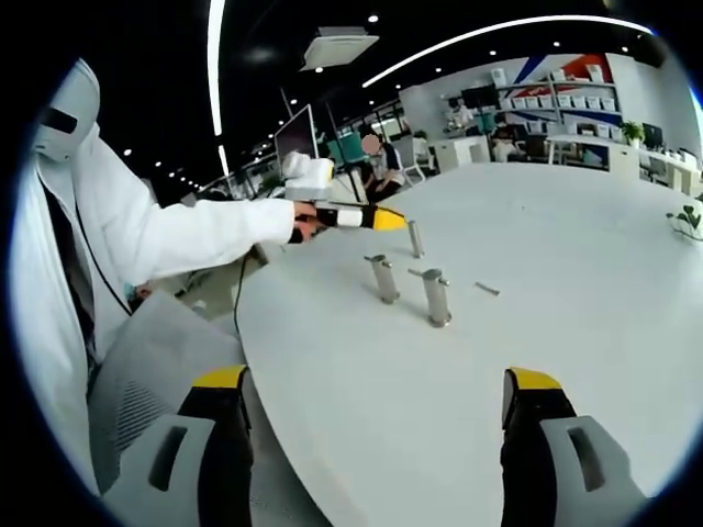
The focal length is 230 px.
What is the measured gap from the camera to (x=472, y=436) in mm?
131

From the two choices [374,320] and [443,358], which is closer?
[443,358]

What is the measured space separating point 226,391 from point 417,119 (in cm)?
599.5

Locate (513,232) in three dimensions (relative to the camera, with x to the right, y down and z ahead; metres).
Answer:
(0.265, -0.067, 0.357)

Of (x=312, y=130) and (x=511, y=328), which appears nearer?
(x=511, y=328)

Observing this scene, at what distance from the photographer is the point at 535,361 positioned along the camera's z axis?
160mm

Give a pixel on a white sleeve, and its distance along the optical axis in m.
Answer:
(187,236), 0.225 m

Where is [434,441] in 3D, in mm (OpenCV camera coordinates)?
(53, 133, 139)

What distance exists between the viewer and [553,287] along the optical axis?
0.221 m

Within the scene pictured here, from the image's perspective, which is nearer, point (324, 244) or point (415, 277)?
point (415, 277)

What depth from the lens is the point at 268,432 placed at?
0.648 ft

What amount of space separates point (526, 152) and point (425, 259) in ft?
14.321

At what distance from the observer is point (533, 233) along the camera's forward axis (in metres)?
0.332

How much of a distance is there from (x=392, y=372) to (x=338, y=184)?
6.866 feet

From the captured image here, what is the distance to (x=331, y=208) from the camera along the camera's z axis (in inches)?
12.70

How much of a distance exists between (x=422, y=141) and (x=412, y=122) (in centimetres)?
243.4

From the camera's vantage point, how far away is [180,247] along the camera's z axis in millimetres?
223

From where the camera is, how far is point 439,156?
307.2 centimetres
